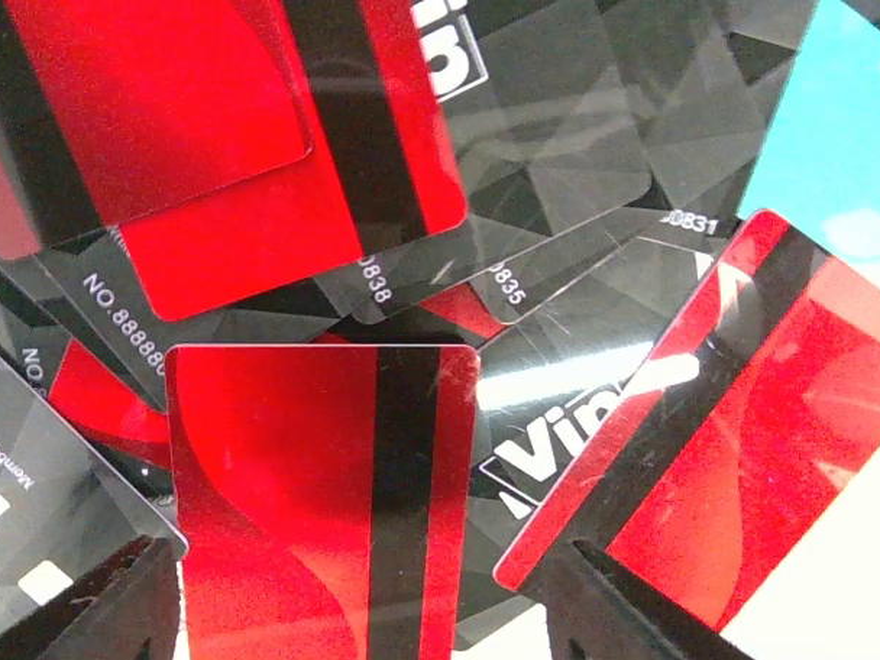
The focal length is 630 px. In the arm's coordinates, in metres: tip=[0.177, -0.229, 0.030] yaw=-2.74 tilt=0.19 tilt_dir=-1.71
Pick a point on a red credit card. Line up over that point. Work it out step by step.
Red credit card: pixel (322, 430)
Where the gripper would land: (352, 497)
Offset right in the image ≈ -0.006 m
Offset up in the image ≈ 0.014 m
Image right, in the arm's axes = (cos(yaw), sin(yaw)) = (cos(-2.74), sin(-2.74)) = (-0.920, -0.391)
Image up, in the arm's axes = (-sin(yaw), cos(yaw)) = (0.391, -0.920)
Move = offset right × image right + offset up × image up = -0.006 × (-0.920, -0.391) + 0.014 × (0.391, -0.920) = (0.011, -0.011) m
Target = tip + move = (0.177, -0.229) + (0.011, -0.011) = (0.188, -0.240) m
Distance to move = √(0.011² + (-0.011)²) = 0.016 m
Lined up before the move (within 0.02 m)? 0.016 < 0.02, so yes
